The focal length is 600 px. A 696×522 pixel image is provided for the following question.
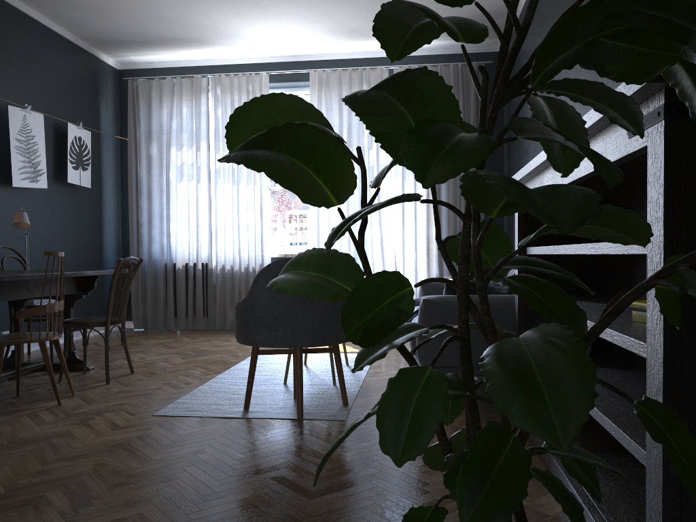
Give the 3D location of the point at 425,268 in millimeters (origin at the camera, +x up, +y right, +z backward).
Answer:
(19, 817, -6330)

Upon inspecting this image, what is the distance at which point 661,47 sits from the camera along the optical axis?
2.53 ft

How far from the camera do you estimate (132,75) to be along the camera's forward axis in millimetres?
6835

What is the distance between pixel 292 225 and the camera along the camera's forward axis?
271 inches

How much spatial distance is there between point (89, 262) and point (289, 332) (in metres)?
4.06

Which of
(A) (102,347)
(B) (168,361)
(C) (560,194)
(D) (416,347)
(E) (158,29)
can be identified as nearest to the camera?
(C) (560,194)

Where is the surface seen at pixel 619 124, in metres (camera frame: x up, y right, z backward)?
(0.23, 0.43, -0.95)

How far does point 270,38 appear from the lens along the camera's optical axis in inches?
238

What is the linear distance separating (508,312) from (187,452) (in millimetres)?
1670

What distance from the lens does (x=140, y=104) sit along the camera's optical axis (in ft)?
21.8

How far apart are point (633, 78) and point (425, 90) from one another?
0.27 m

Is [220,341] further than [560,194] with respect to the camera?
Yes

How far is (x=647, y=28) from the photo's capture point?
75cm

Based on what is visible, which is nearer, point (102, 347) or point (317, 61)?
point (102, 347)

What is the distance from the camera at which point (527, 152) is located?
505cm

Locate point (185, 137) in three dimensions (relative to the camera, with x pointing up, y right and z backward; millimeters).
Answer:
(1466, -1794, -6643)

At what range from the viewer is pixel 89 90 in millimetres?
6264

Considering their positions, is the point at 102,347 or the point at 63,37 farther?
the point at 63,37

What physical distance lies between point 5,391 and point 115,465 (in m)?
1.77

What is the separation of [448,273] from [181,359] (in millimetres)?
2897

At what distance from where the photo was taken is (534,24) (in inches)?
185

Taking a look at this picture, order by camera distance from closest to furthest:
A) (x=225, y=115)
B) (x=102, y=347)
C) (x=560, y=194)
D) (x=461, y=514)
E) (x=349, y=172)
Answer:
(x=560, y=194) < (x=461, y=514) < (x=349, y=172) < (x=102, y=347) < (x=225, y=115)

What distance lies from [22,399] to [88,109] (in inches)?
149
